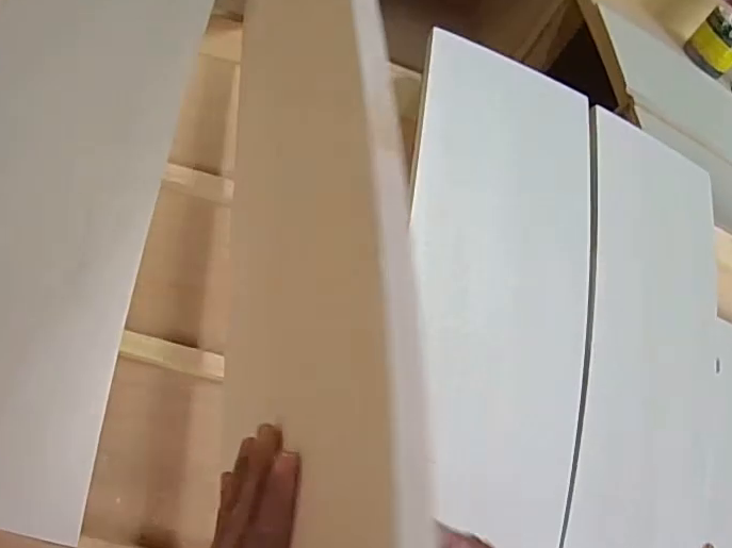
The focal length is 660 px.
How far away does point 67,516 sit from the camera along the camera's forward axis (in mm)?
487

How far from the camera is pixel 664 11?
1.95m

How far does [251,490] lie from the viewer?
0.34 metres

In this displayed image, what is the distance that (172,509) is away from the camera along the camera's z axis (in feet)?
1.87

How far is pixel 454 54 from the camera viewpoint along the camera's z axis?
80.1 centimetres

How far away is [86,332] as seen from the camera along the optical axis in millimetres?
543

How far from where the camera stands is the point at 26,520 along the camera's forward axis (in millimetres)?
462
